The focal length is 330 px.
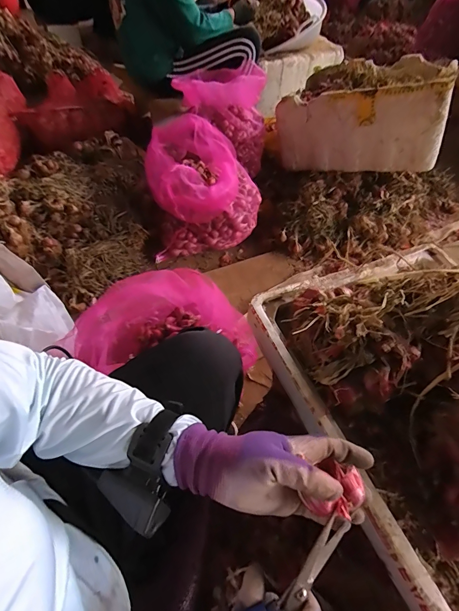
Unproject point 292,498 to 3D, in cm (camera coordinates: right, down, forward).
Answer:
(5.8, 17.9, 30.6)

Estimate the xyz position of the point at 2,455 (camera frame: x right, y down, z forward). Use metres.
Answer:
(-0.206, 0.136, 0.300)

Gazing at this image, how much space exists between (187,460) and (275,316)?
270mm

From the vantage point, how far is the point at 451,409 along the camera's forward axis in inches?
15.12

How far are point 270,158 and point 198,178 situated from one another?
609mm

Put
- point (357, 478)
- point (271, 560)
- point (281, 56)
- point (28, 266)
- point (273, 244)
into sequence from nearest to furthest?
point (357, 478) → point (271, 560) → point (28, 266) → point (273, 244) → point (281, 56)

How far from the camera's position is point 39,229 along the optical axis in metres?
1.016

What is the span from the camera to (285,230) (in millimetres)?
1167

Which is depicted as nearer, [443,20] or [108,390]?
[108,390]

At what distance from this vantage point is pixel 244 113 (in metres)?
1.207

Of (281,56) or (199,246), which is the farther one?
(281,56)

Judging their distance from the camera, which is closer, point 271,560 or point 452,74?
point 271,560

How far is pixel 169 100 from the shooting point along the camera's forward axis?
140.4 cm

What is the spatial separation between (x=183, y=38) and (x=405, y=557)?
5.437ft

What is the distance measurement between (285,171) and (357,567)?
4.557 ft

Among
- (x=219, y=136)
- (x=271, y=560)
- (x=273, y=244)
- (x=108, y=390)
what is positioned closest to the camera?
(x=108, y=390)

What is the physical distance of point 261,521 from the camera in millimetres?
458

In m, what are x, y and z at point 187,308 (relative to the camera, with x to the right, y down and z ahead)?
(-0.105, 0.007, 0.820)

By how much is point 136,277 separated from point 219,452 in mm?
484

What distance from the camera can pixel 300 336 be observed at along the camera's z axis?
473mm

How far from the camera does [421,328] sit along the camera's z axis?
1.457 feet

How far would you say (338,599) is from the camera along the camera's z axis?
37.8 cm

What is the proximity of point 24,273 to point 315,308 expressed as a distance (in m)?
0.856
